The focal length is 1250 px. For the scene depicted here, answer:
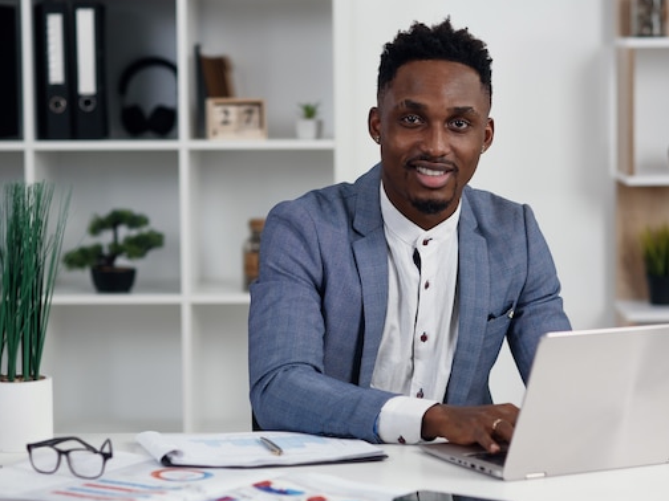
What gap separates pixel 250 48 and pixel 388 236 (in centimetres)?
161

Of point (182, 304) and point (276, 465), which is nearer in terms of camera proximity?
point (276, 465)

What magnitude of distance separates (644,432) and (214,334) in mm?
2274

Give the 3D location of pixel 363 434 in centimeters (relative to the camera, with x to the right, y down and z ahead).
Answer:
(4, 26, 176)

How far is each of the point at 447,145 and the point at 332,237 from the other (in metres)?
0.25

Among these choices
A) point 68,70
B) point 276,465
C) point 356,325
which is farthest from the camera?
point 68,70

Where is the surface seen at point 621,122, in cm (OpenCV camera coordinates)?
(84, -37, 362)

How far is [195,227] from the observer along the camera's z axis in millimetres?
3620

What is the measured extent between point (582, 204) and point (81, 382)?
159cm

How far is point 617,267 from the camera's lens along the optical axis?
3668mm

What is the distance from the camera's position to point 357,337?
7.04 feet

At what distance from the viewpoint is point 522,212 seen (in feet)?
7.60

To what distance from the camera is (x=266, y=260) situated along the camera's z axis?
83.2 inches

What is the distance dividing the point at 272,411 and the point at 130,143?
1.74m

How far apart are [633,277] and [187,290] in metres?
1.30

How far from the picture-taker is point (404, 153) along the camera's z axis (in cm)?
213

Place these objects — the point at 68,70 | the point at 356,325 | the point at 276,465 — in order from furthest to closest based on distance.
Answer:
the point at 68,70 → the point at 356,325 → the point at 276,465

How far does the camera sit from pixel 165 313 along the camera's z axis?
3.78 metres

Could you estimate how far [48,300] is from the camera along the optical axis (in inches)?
67.5

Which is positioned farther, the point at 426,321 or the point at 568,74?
the point at 568,74

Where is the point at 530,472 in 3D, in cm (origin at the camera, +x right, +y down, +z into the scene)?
(24, 27, 154)

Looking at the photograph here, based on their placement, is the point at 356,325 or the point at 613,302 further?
the point at 613,302

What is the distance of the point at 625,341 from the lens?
1515 mm
